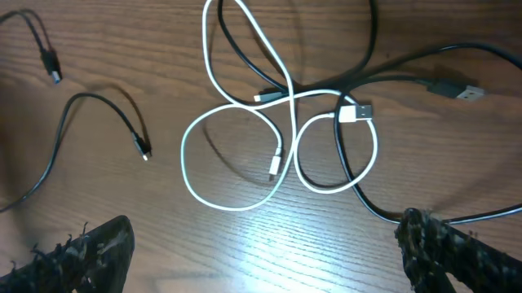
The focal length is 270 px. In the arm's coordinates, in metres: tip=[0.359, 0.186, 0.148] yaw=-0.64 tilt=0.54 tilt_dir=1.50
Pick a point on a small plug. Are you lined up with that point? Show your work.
Small plug: at (50, 57)
Where the gripper would land: (311, 187)
Error right in the picture ≈ -0.333 m
Error up in the picture ≈ 0.153 m
Picture right, in the arm's axes = (cos(yaw), sin(yaw)) = (cos(-0.64), sin(-0.64)) = (0.802, -0.597)
Picture up, in the arm's axes = (-sin(yaw), cos(yaw)) = (0.597, 0.802)
Move = error right × picture right + error up × picture up = -0.333 × (0.802, -0.597) + 0.153 × (0.597, 0.802) = (-0.176, 0.322) m
Goal = tip + move = (0.359, 0.186) + (-0.176, 0.322) = (0.183, 0.508) m
Length of the move = √((-0.176)² + 0.322²) = 0.367 m
Lined up (within 0.02 m)? 0.367 ≥ 0.02, so no
